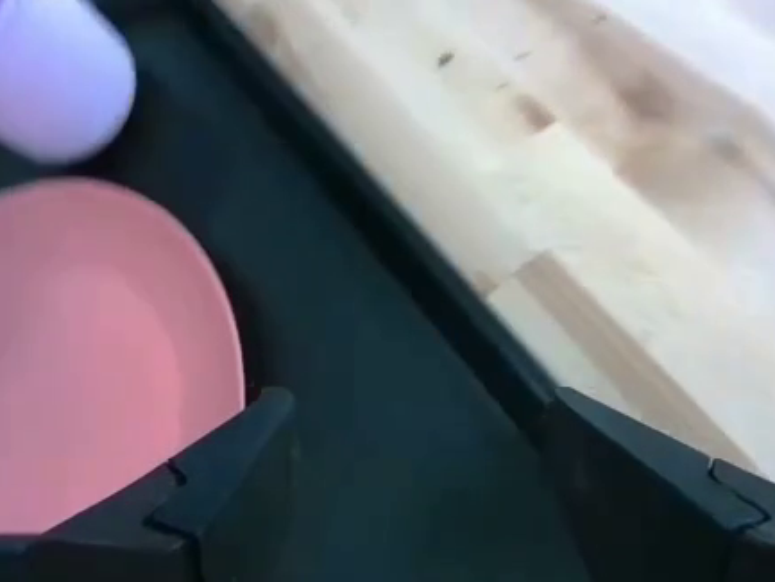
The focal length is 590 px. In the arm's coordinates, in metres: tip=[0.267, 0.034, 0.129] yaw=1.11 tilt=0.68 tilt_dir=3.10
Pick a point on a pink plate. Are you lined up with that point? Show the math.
Pink plate: pixel (38, 369)
Where the gripper would land, going straight down: (513, 446)
Error right in the image ≈ -0.238 m
Error up in the image ≈ 0.040 m
Image right, in the arm's axes = (cos(yaw), sin(yaw)) = (cos(1.11), sin(1.11)) = (0.445, 0.896)
Image up, in the arm's axes = (-sin(yaw), cos(yaw)) = (-0.896, 0.445)
Move = error right × image right + error up × image up = -0.238 × (0.445, 0.896) + 0.040 × (-0.896, 0.445) = (-0.142, -0.195) m
Goal = tip + move = (0.267, 0.034) + (-0.142, -0.195) = (0.125, -0.161) m
Distance to move = √((-0.142)² + (-0.195)²) = 0.241 m
Lined up (within 0.02 m)? 0.241 ≥ 0.02, so no
